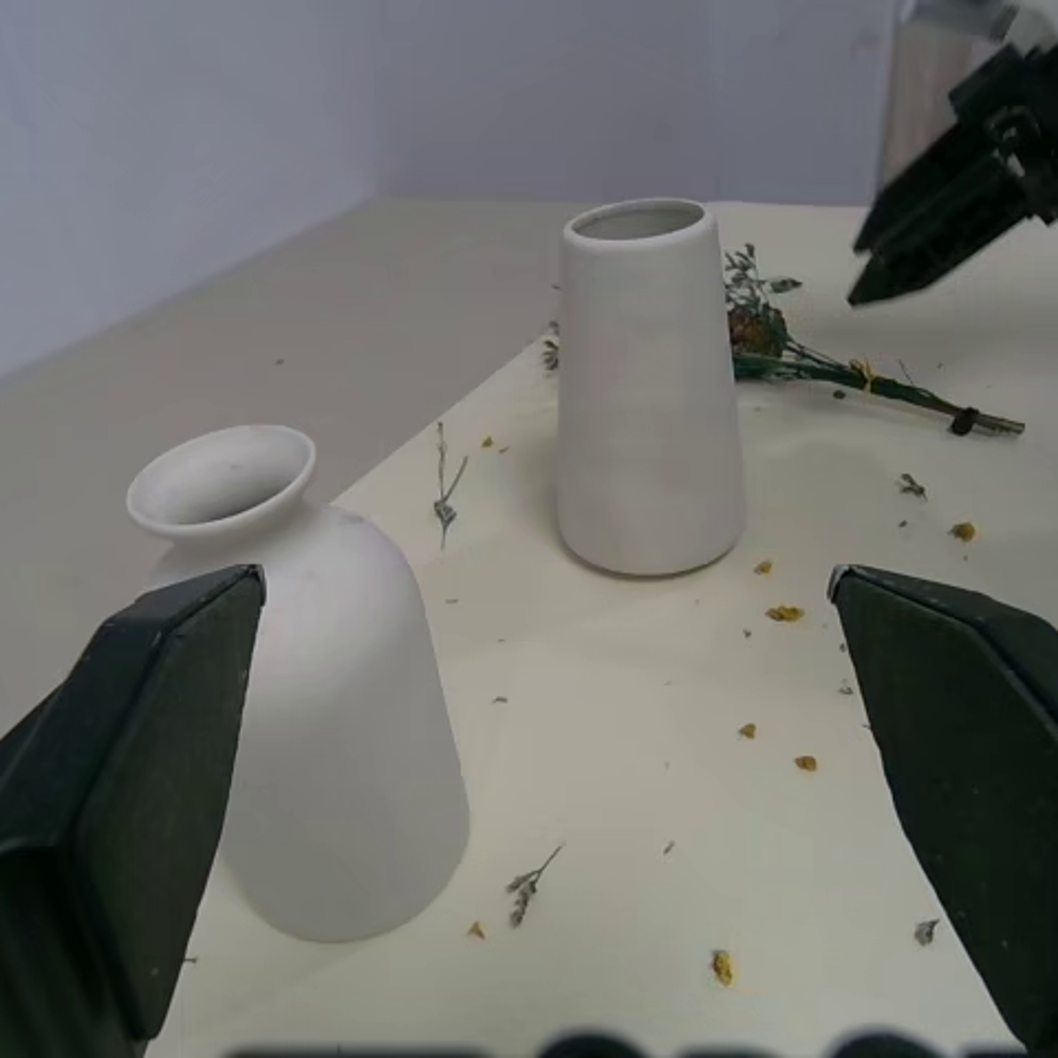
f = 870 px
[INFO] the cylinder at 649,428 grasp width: 6.3 centimetres
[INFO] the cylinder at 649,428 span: 14.3 centimetres
